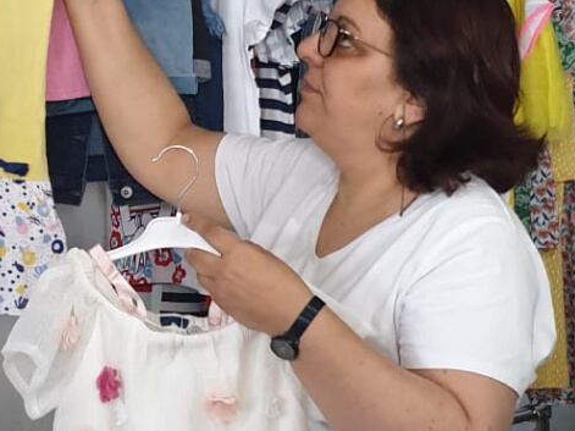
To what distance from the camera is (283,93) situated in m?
2.57

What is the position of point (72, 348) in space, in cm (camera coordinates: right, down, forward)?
(-25, 15, 171)

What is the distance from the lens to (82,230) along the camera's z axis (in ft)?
9.42

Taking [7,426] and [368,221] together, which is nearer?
[368,221]

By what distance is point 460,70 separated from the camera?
5.92 ft

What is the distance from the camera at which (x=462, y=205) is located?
68.4 inches

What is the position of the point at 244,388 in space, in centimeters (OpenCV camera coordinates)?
(-5, 20, 173)

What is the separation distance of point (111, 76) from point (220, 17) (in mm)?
331

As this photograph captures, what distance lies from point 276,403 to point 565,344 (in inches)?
73.0

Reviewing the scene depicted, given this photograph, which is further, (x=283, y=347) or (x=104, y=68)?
(x=104, y=68)

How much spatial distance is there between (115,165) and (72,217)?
1.93ft

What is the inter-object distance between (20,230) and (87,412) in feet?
1.45

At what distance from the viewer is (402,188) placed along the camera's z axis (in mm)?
1818

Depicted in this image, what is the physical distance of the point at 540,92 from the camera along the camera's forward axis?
3.13 meters

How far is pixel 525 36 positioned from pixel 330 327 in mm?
1669

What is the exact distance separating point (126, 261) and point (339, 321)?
902 mm

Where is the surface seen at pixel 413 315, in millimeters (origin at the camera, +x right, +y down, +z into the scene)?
(140, 112, 1664)

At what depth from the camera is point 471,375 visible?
1.62 m

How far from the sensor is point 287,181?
2.06m

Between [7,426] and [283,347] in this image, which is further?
[7,426]

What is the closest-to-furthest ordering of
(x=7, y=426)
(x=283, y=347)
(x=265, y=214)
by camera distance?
(x=283, y=347), (x=265, y=214), (x=7, y=426)

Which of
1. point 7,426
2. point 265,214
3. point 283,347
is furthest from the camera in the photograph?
point 7,426

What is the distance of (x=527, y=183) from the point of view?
3309 millimetres
